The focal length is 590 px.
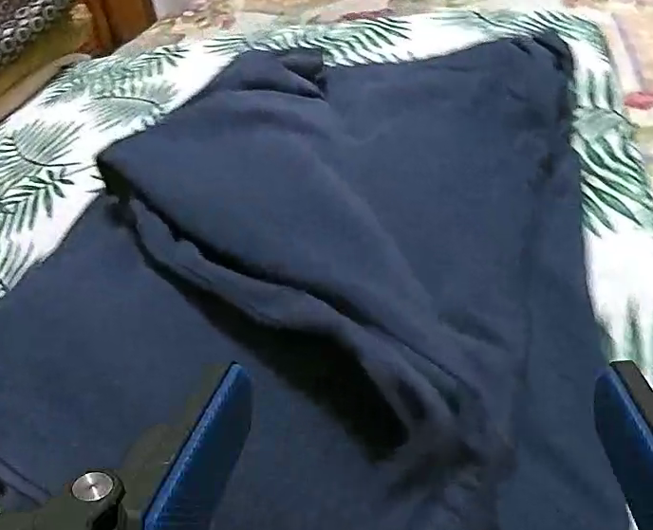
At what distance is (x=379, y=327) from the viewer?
0.557ft

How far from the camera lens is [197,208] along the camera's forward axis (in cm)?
22.3

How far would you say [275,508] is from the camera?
0.154 meters

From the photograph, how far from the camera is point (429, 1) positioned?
123.9 cm

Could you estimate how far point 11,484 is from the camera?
0.168 metres

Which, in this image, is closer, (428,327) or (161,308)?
(428,327)

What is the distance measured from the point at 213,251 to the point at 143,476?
0.431 feet

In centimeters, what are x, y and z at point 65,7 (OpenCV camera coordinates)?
(-27.7, -25.2, 51.8)

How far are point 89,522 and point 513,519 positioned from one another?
11.9 cm

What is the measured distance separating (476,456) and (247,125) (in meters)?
0.177

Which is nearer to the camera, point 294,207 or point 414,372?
point 414,372

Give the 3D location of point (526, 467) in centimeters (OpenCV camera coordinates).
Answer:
(5.6, 6.0, 15.7)

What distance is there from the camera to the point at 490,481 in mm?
148

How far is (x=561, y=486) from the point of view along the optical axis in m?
0.150

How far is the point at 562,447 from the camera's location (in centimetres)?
15.8

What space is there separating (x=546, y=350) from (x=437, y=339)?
44 mm

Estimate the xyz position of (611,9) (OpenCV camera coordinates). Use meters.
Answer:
(0.599, -0.550, 1.065)

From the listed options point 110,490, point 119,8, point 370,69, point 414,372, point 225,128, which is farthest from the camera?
point 119,8

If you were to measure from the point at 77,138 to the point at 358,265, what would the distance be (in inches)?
12.64

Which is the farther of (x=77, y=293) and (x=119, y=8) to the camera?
(x=119, y=8)

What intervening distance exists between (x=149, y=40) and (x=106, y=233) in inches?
48.82

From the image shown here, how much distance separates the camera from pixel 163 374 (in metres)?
0.192

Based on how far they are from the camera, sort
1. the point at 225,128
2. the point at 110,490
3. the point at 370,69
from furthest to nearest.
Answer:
the point at 370,69
the point at 225,128
the point at 110,490
